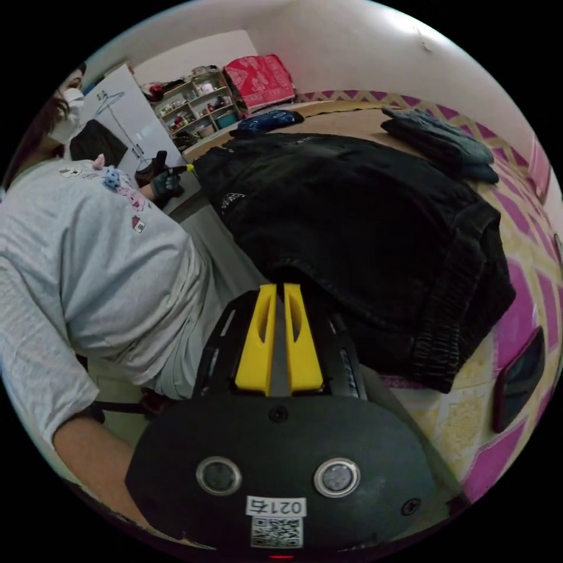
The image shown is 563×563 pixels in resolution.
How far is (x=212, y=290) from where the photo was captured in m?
0.391

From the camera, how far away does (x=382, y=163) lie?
252 millimetres

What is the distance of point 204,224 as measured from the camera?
598mm

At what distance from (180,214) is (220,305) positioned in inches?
103.35

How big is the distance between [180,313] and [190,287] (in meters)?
0.062

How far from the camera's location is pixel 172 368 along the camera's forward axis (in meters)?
0.290

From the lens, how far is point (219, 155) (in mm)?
589

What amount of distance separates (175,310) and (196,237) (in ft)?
1.187

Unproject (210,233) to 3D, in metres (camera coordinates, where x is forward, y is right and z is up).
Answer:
(0.548, -0.259, 0.186)

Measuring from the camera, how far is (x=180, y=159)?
66.60 inches

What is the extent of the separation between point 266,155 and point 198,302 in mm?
467

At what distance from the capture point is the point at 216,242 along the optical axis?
0.510m

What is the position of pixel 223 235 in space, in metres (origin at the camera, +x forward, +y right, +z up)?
(0.519, -0.197, 0.166)

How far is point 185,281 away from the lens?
13.08 inches

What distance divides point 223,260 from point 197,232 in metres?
0.247

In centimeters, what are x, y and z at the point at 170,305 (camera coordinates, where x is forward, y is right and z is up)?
(29.4, -22.9, -4.2)

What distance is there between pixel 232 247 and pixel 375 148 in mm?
490

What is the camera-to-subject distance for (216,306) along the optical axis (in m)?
0.373
